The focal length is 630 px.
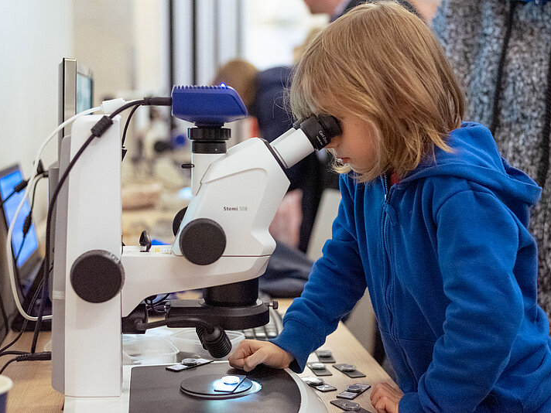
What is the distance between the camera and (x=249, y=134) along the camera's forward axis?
13.8ft

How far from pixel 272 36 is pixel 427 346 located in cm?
463

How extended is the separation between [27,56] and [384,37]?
127 cm

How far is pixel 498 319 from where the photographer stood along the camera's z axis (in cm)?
70

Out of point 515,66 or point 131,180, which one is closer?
point 515,66

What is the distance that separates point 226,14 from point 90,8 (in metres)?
1.30

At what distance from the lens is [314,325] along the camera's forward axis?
0.98 m

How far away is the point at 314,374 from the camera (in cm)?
102

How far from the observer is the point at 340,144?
83 centimetres

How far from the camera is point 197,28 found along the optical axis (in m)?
4.94

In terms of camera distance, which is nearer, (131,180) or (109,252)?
(109,252)

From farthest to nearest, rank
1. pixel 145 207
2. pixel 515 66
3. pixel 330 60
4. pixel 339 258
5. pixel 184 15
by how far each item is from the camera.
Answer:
pixel 184 15, pixel 145 207, pixel 515 66, pixel 339 258, pixel 330 60

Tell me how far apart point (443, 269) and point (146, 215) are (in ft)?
7.07

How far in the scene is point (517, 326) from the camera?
71 cm

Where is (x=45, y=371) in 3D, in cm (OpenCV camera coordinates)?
(-37, 27, 103)

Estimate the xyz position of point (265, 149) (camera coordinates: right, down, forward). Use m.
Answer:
(-0.01, -0.07, 0.77)

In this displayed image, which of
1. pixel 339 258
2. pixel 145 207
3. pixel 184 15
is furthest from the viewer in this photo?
pixel 184 15

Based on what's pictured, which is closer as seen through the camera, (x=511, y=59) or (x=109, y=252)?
(x=109, y=252)

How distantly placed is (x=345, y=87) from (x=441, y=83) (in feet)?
0.43

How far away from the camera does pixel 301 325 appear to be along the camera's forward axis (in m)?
0.97

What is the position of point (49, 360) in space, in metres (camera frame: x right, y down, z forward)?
(-0.36, 0.25, 1.01)

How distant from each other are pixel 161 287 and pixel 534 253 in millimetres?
492

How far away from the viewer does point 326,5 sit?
232 centimetres
